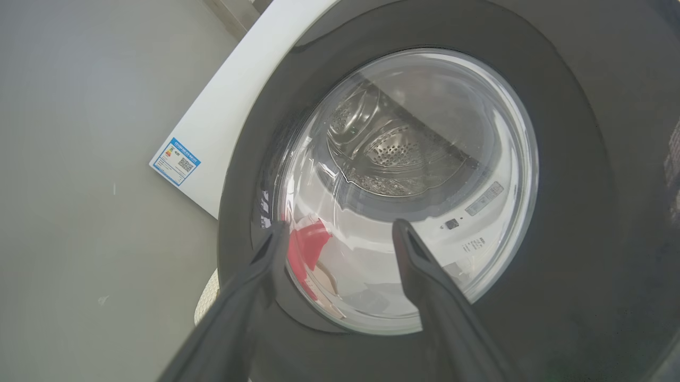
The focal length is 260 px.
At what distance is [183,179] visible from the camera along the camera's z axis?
1.704 ft

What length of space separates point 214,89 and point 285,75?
5.44 inches

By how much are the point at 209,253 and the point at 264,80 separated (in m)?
0.45

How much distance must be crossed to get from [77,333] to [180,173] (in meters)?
0.32

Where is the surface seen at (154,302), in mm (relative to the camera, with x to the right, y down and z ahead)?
(-382, 200, 508)

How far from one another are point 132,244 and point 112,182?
0.15 meters

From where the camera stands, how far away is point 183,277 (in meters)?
0.57

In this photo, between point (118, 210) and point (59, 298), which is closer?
point (59, 298)

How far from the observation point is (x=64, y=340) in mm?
379

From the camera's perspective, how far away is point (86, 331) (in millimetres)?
406

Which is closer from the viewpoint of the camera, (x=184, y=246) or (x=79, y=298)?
(x=79, y=298)

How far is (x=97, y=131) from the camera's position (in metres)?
0.58

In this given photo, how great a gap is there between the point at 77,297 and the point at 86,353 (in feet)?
0.31

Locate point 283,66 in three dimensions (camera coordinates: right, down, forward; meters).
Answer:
(-0.085, -0.200, 0.369)

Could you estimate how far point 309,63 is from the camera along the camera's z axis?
13.89 inches

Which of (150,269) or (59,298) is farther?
(150,269)

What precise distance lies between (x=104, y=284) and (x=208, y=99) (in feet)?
1.29

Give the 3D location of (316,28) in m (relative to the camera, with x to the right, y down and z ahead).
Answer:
(-0.036, -0.236, 0.342)

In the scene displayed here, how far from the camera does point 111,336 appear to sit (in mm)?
429

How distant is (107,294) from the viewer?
1.489ft

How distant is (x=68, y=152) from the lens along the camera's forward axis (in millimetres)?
512
